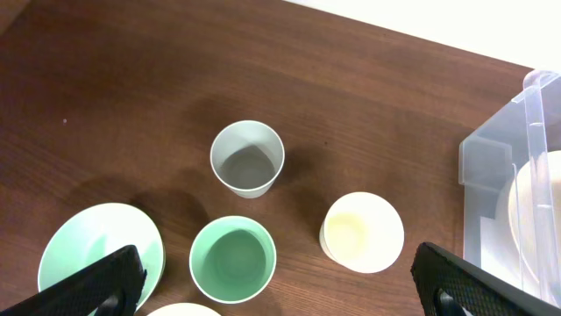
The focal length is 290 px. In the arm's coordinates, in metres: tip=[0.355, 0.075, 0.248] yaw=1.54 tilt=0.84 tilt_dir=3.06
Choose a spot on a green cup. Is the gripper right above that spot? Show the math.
Green cup: at (232, 258)
Where the gripper would land: (270, 269)
Offset right in the image ≈ -0.043 m
Offset up in the image ≈ 0.013 m
Image right, in the arm's axes = (cos(yaw), sin(yaw)) = (cos(1.54), sin(1.54)) = (0.031, 1.000)
Image up, in the arm's axes = (-sin(yaw), cos(yaw)) = (-1.000, 0.031)
Move = offset right * image right + offset up * image up = -0.043 * (0.031, 1.000) + 0.013 * (-1.000, 0.031) = (-0.014, -0.043) m
New position = tip + move = (0.355, 0.075) + (-0.014, -0.043) = (0.341, 0.032) m
Distance to move = sqrt((-0.014)^2 + (-0.043)^2) = 0.045 m
Lined up (within 0.02 m)? 0.045 >= 0.02, so no
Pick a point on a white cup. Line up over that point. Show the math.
White cup: at (361, 232)
Where the gripper would land: (270, 269)
Offset right in the image ≈ 0.112 m
Offset up in the image ≈ 0.043 m
Image right, in the arm's axes = (cos(yaw), sin(yaw)) = (cos(1.54), sin(1.54)) = (0.031, 1.000)
Image up, in the arm's axes = (-sin(yaw), cos(yaw)) = (-1.000, 0.031)
Move = offset right * image right + offset up * image up = 0.112 * (0.031, 1.000) + 0.043 * (-1.000, 0.031) = (-0.040, 0.113) m
New position = tip + move = (0.355, 0.075) + (-0.040, 0.113) = (0.315, 0.188) m
Distance to move = sqrt((-0.040)^2 + 0.113^2) = 0.120 m
Lined up already (within 0.02 m)? 0.120 >= 0.02, so no
